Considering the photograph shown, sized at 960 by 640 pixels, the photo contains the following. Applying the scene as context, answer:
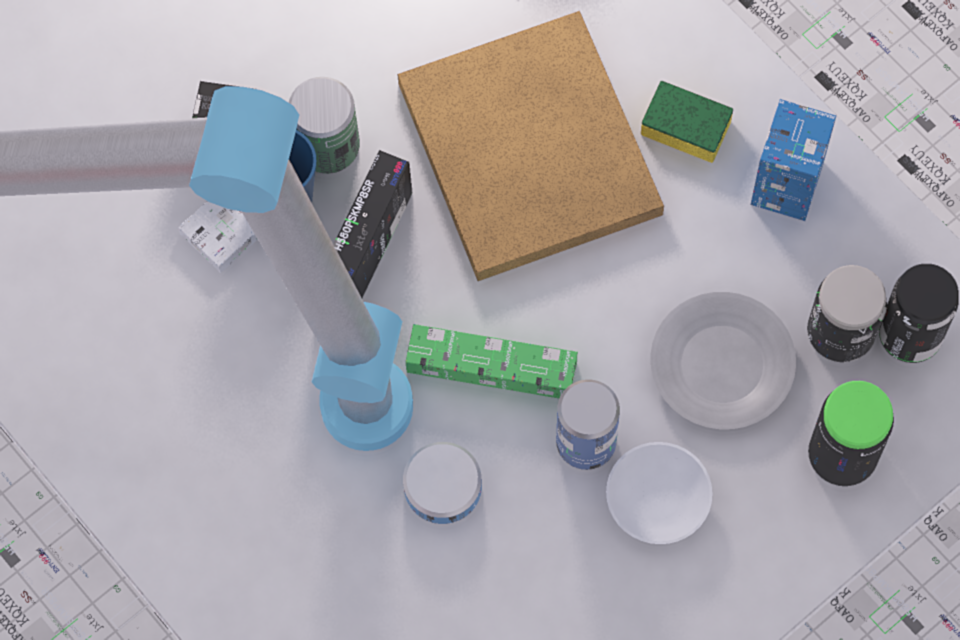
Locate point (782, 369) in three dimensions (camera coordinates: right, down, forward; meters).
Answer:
(0.333, 0.054, 2.916)

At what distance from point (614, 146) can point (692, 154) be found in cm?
9.3

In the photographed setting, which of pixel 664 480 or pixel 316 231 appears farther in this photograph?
pixel 664 480

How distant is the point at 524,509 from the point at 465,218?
0.336m

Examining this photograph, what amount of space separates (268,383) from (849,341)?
63.8 centimetres

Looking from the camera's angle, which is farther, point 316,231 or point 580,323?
point 580,323

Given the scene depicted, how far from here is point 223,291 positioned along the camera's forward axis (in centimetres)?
297.1

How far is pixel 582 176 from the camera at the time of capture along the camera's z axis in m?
2.980

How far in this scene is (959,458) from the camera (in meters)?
2.893

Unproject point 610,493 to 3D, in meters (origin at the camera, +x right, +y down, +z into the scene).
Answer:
(0.141, 0.187, 2.860)

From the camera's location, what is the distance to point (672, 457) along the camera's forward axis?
2.882 meters

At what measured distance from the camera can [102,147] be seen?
91.81 inches

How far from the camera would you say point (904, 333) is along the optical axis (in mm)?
2850

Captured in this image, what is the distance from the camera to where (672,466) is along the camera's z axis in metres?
2.886

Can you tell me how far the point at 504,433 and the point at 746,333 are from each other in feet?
0.957

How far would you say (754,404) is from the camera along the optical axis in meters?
2.906
